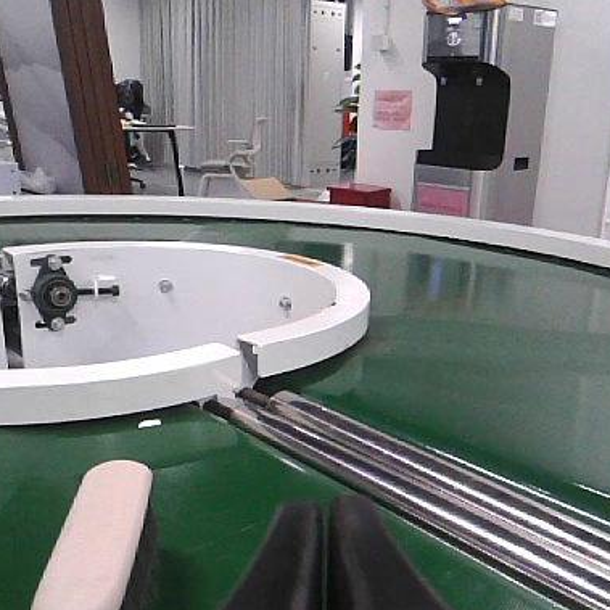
Input: Depth to the broom seen at <87, 562>, please. I need it in centimeters. Round it. Return JSON.
Output: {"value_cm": 35}
Input: How big is the sideways gap from the hand to the broom seen at <87, 562>, and which way (centimeters)? Round it. Return JSON. Count right as positive.
Output: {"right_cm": -10}
Input: What vertical jog, in the end effector's frame, puts the fingertips in line with the broom seen at <87, 562> (centimeters)? Round it. Return JSON. Use signs: + is down.
Output: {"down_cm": 14}
